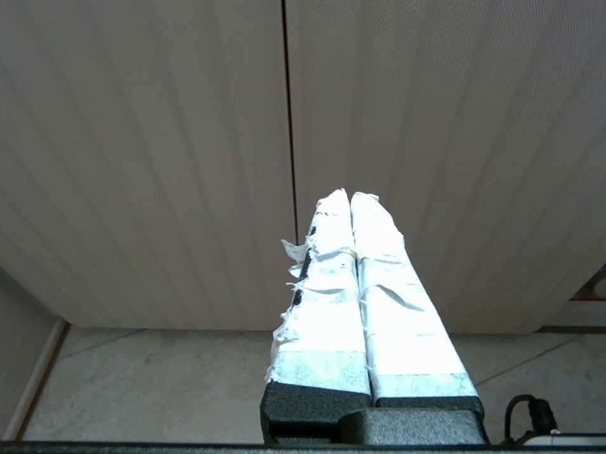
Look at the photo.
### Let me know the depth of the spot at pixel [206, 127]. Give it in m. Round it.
roughly 0.38 meters

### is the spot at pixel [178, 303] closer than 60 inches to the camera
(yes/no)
yes

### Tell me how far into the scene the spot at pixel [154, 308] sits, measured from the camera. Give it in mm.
roughly 677 millimeters

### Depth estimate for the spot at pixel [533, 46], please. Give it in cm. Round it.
roughly 31 centimeters

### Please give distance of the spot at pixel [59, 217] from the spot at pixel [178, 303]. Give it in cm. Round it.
roughly 23 centimeters

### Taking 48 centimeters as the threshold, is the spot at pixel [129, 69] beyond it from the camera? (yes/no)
no

